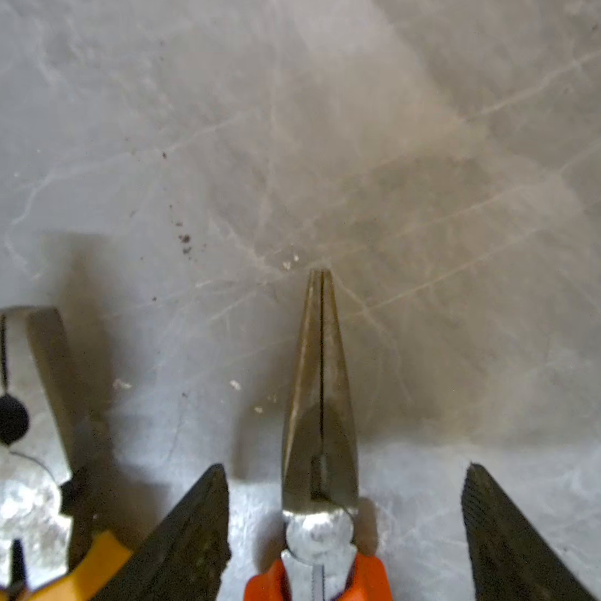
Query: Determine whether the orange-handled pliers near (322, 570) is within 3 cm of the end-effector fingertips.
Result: yes
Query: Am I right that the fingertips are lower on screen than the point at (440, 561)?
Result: no
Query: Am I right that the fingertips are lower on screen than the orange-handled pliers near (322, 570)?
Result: no
